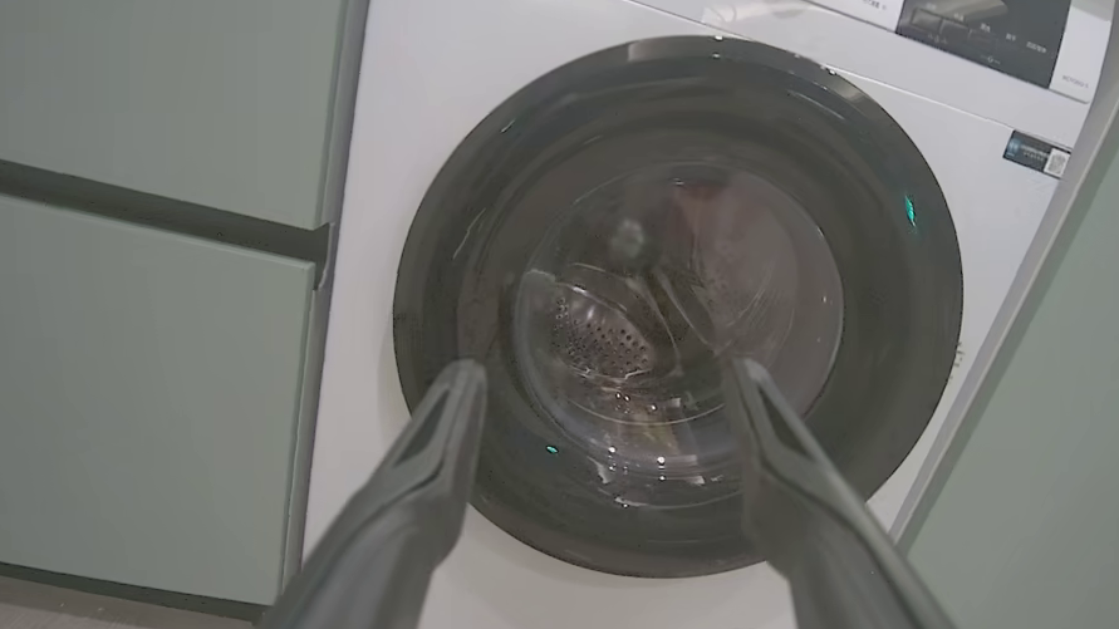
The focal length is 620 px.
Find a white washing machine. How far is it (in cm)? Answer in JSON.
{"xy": [729, 83], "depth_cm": 46.8}
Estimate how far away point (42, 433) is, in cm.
54.8
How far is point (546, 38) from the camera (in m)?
0.467
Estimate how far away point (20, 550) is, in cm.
59.3
